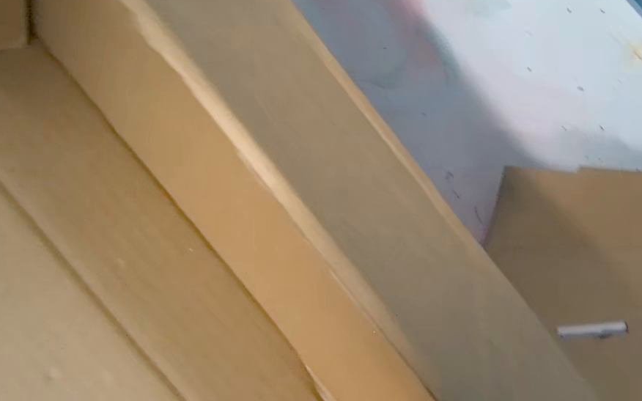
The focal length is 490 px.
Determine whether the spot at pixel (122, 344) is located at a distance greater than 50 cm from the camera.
No
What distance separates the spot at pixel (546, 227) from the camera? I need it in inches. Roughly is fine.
About 12 in
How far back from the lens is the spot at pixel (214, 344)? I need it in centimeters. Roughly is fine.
About 28 cm
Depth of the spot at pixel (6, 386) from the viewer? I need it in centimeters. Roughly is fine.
About 27 cm
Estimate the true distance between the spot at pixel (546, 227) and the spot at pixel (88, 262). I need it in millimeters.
About 257 mm
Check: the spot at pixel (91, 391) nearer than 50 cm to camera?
Yes
